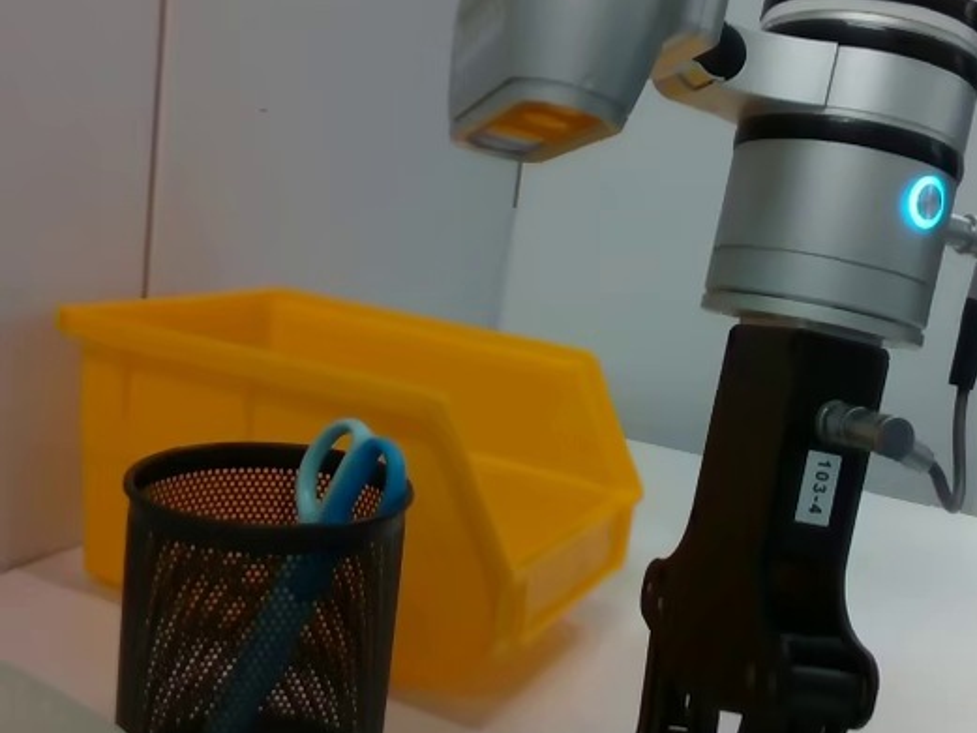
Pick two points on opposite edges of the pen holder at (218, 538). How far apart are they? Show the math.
Actual size ≈ 7.6 cm
Opposite edges: (122, 623), (392, 634)
Apparent size = √((392 - 122)² + (634 - 623)²) = 270 px
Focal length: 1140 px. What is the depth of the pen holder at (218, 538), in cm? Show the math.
Distance = focal length × actual size / apparent size = 1140 × 7.6 / 270 = 32.1 cm
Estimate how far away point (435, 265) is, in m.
0.816
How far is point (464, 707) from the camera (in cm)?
43.6
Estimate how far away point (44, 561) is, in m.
0.518
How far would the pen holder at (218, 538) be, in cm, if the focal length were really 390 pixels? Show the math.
Distance = focal length × actual size / apparent size = 390 × 7.6 / 270 = 11.0 cm
